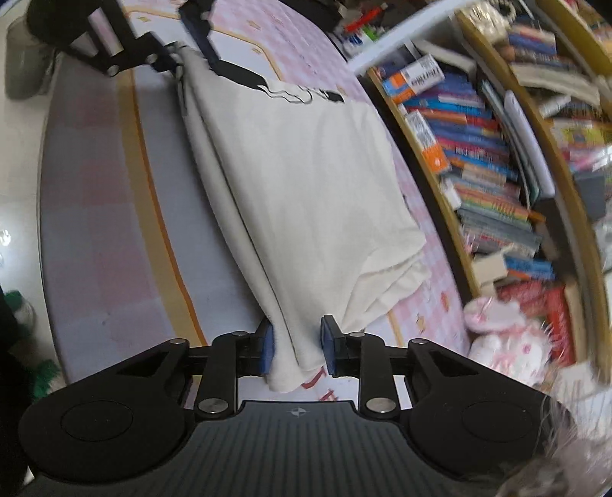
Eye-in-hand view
From where this photo was taken, how far away is the spot at pixel (282, 173)?
[A] 13.2 centimeters [B] 18.6 centimeters [C] 26.2 centimeters [D] 9.4 centimeters
Answer: B
distance camera the spot at pixel (314, 47)
[A] 47.8 centimeters [B] 450.9 centimeters [C] 101.0 centimeters [D] 213.4 centimeters
Answer: A
Which is nearer to us in this shot, the spot at pixel (521, 287) or the spot at pixel (220, 153)?
[A] the spot at pixel (521, 287) [B] the spot at pixel (220, 153)
Answer: B
The spot at pixel (508, 205) is how far from the camera?
[A] 75.7 centimeters [B] 32.3 centimeters [C] 49.4 centimeters [D] 115.9 centimeters
Answer: C
Figure out whether the spot at pixel (504, 350) or the spot at pixel (251, 312) is nearer the camera.
[A] the spot at pixel (251, 312) [B] the spot at pixel (504, 350)
Answer: A
Kindly provide the distance between the spot at pixel (220, 153) and the spot at pixel (508, 205).
[A] 123.5 centimeters [B] 61.5 centimeters
Answer: B
